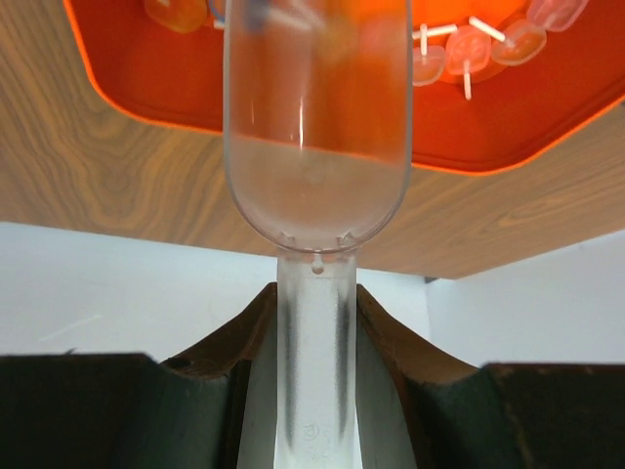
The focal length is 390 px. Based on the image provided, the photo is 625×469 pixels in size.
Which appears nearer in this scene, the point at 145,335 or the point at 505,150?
the point at 505,150

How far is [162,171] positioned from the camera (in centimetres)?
29.1

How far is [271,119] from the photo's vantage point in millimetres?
106

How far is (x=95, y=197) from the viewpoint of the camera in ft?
1.08

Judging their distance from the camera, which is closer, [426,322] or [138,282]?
[138,282]

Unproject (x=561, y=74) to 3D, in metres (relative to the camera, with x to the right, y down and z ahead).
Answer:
(0.104, -0.072, 0.164)

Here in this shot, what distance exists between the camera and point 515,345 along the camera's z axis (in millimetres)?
533

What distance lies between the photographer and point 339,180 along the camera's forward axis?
0.359ft

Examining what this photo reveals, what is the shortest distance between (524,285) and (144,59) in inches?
21.25

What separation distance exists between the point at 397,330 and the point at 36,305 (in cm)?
46.1

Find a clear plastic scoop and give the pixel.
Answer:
(312, 147)

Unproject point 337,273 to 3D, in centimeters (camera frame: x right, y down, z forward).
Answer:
(0.5, 1.0, 11.4)

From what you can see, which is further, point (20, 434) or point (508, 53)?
point (508, 53)

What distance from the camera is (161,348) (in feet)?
1.51

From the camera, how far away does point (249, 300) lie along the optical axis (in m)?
0.53

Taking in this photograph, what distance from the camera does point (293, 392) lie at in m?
0.12

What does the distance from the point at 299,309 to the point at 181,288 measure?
0.42 metres

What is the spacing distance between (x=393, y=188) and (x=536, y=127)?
0.10 metres
